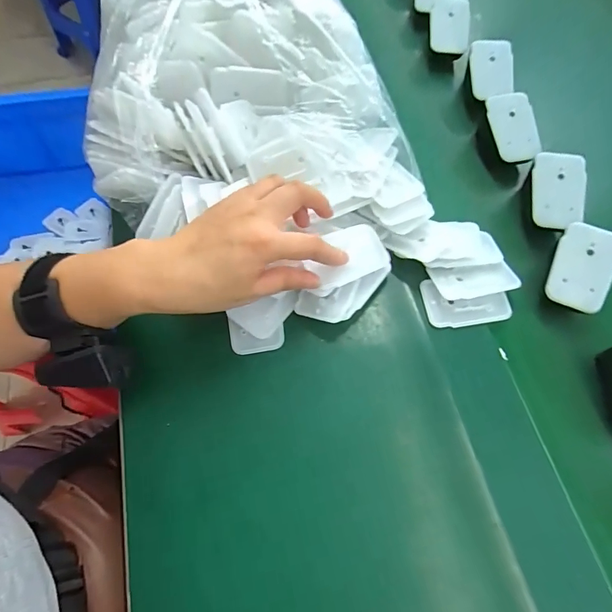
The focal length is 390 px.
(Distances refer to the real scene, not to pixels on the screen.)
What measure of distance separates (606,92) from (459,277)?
22.95 inches

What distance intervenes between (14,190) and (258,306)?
64.0 cm

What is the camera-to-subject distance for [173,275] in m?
0.25

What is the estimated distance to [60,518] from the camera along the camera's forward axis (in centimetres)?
29.9

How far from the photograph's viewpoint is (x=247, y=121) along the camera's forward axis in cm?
34.6

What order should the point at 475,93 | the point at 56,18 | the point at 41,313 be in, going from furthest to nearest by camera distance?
the point at 56,18
the point at 475,93
the point at 41,313

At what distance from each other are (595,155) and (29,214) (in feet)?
3.40

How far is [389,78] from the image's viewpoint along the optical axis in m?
0.52

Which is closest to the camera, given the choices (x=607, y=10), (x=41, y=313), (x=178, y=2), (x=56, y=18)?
(x=41, y=313)

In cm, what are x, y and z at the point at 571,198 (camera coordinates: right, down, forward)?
(22.6, -9.2, 33.6)

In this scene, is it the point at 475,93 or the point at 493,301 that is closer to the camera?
the point at 493,301

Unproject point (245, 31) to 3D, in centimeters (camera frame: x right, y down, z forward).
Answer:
(-4.9, -22.2, 31.9)

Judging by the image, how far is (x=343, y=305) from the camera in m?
0.31

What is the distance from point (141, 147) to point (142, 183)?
0.110 ft

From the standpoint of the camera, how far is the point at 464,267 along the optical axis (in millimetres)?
327

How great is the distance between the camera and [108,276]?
0.25m

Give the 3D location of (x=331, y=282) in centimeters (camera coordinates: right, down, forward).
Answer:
(2.0, -1.8, 30.4)

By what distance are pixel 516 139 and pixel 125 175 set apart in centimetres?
35.0

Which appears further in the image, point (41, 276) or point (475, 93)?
point (475, 93)

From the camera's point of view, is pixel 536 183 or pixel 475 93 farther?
pixel 475 93

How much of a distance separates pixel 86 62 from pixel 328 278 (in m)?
1.57

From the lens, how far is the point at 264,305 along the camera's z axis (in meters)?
0.32

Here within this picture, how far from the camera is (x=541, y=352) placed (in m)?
0.32
